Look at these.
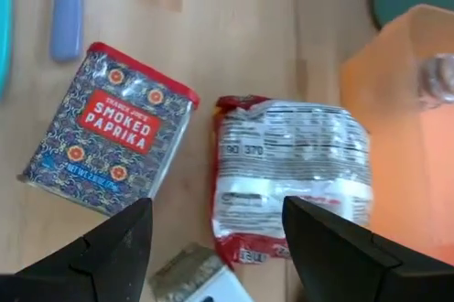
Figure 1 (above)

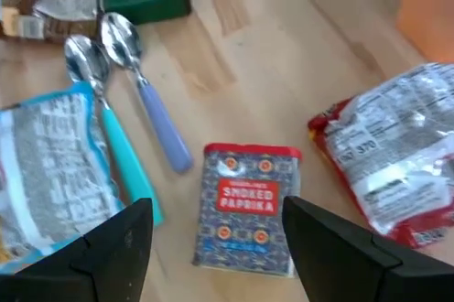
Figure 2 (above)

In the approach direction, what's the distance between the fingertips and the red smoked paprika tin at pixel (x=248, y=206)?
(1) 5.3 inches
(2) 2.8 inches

2

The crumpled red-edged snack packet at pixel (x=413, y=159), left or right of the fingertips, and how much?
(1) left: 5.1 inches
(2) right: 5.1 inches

2

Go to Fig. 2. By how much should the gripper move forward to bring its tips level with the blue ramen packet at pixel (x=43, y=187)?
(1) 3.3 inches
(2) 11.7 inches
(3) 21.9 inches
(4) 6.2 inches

1

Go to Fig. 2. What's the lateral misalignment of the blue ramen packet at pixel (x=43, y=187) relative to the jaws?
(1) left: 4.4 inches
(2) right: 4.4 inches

1

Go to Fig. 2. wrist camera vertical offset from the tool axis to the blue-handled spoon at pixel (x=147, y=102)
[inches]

up: 0.5 inches

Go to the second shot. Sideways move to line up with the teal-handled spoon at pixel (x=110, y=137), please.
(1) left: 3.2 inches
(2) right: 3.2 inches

1

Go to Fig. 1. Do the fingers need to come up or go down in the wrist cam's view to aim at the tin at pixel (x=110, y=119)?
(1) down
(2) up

2

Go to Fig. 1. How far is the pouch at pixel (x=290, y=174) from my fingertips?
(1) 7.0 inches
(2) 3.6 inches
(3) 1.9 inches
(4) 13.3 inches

2

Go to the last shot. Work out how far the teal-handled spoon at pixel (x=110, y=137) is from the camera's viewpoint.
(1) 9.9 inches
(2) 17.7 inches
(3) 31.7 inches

1

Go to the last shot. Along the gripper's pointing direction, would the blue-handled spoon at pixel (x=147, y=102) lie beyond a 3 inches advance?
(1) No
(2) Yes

2

